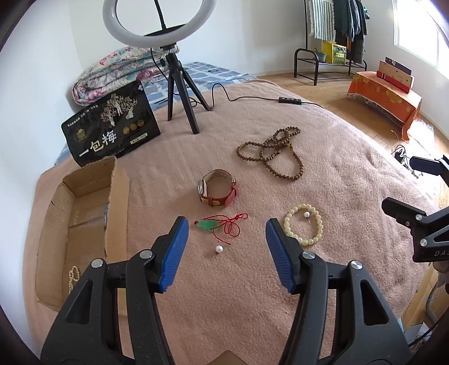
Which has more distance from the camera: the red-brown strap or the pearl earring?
the red-brown strap
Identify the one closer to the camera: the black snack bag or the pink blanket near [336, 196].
the pink blanket
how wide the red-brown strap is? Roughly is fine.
around 6 cm
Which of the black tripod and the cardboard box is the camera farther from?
the black tripod
